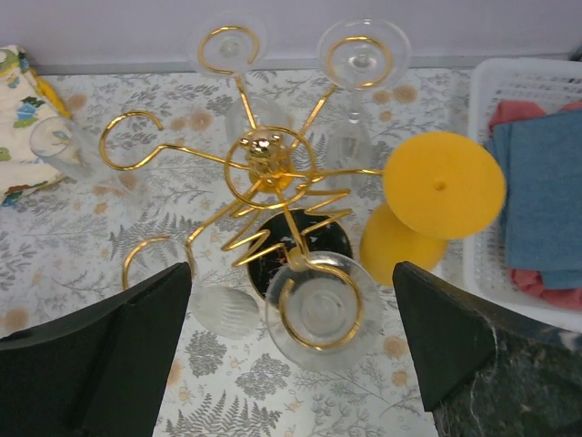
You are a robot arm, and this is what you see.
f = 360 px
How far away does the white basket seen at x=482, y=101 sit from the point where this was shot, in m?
0.504 metres
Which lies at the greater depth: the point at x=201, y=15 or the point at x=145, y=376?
the point at x=201, y=15
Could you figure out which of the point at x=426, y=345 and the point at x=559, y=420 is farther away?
the point at x=426, y=345
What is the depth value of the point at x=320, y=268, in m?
0.218 metres
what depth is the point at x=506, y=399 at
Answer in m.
0.071 metres
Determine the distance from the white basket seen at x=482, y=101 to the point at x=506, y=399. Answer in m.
0.532 metres
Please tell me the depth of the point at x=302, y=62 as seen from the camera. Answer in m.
0.656 metres
